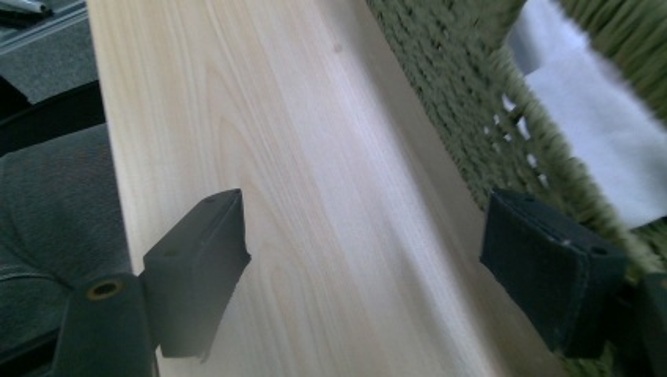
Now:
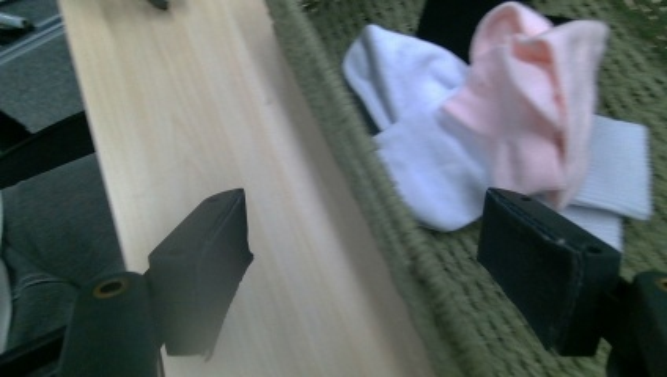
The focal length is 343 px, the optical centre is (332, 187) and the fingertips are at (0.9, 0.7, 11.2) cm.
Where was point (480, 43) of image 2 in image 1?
out of view
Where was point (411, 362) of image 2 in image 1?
out of view
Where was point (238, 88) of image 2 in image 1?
[297, 31]
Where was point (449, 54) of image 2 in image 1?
out of view
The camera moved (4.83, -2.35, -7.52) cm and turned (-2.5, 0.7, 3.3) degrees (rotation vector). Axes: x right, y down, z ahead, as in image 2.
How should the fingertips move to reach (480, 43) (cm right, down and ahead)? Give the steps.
Match in image 1: out of view, so can't triangulate
Estimated depth ≈ 20.9 cm
Right of the camera ≈ 9.1 cm
Down from the camera ≈ -8.9 cm
Offset = (right, down, depth) − fingertips = (9.1, -8.9, 20.9) − (0.9, 0.7, 11.2) = (8.2, -9.6, 9.7) cm
If I closed now, would that point be between the fingertips? no
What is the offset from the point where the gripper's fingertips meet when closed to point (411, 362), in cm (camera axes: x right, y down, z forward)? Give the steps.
Match in image 1: out of view, so can't triangulate
Estimated depth ≈ 22.1 cm
Right of the camera = (x − centre x) × depth ÷ focal length = (411 − 332) × 22.1 ÷ 343 = 5.1 cm
Down from the camera = (y − centre y) × depth ÷ focal length = (362 − 187) × 22.1 ÷ 343 = 11.3 cm
Offset = (right, down, depth) − fingertips = (5.1, 11.3, 22.1) − (0.9, 0.7, 11.2) = (4.2, 10.6, 10.9) cm
If I closed now, would that point be between the fingertips? no
